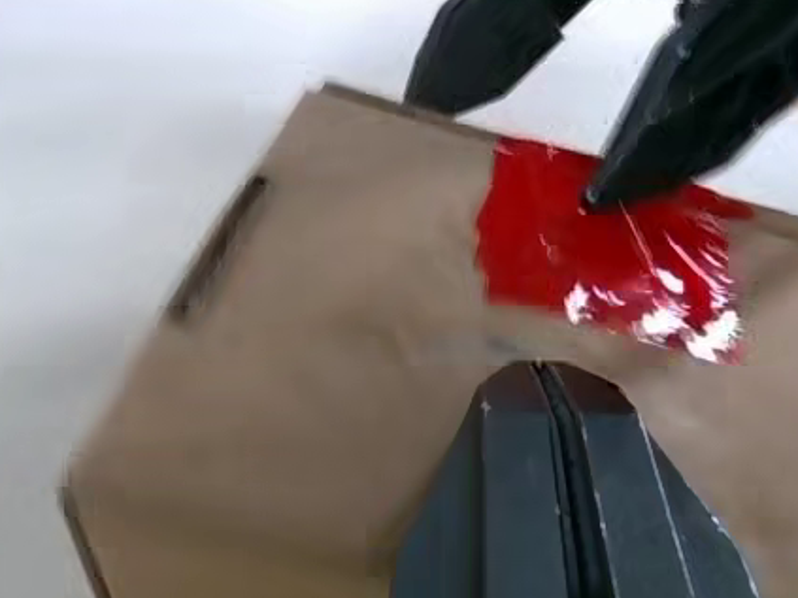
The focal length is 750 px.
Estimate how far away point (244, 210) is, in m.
0.123
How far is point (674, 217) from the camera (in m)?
0.138
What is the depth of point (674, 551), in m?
0.061
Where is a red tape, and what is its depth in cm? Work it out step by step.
Pixel: (640, 270)
Edges: (480, 213), (732, 280)
Size in the image = sqrt((732 - 480)^2 + (280 - 213)^2) = 261 px
Actual size: about 4.6 cm
Distance from the camera = focal length * actual size / size in the image = 750 * 4.6 / 261 = 13.2 cm
